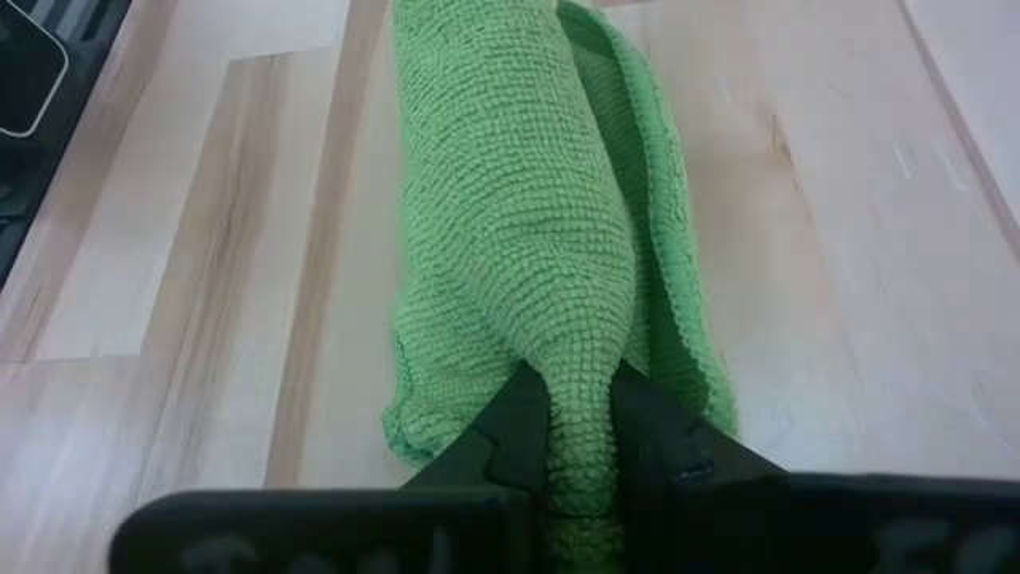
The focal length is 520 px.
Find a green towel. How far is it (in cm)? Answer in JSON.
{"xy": [550, 252], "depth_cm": 10.3}
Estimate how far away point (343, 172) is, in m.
0.178
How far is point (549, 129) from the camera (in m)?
0.114
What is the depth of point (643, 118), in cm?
13.2
